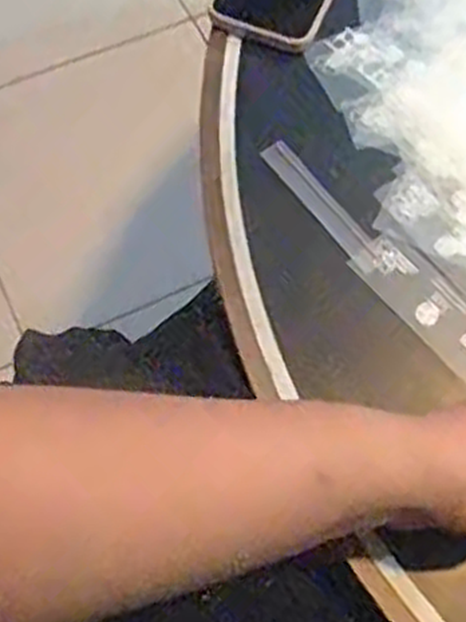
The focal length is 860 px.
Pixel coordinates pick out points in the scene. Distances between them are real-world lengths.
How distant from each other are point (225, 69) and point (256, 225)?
4.78 inches

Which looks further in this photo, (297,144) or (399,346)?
(297,144)

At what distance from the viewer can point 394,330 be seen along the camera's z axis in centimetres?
49.7

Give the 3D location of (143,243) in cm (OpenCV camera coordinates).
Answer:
(-11.8, -9.0, 116.1)

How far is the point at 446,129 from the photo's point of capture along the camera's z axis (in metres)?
0.550

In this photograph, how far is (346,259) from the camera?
0.511 metres

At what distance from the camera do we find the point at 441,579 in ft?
1.576

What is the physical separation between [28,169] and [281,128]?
740mm

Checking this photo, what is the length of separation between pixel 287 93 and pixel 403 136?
0.080 meters

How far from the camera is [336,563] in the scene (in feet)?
1.433

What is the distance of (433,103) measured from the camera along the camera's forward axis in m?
0.559

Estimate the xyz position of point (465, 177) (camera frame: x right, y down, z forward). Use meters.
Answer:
(0.146, -0.084, 0.535)

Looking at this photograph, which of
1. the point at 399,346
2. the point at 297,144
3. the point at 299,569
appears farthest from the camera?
the point at 297,144

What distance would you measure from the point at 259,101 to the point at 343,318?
0.514 feet

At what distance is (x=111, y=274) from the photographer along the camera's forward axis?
1.159 m

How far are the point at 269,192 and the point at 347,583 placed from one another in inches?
9.12

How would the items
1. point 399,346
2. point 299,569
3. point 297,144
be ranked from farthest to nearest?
point 297,144 → point 399,346 → point 299,569

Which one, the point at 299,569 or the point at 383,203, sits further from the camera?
the point at 383,203

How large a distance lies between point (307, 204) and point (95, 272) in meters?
0.689

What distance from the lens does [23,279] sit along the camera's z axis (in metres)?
1.171

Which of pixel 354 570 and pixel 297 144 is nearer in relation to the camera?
pixel 354 570

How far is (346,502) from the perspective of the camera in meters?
0.372

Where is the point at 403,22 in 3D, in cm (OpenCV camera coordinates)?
(11.8, -19.9, 58.6)
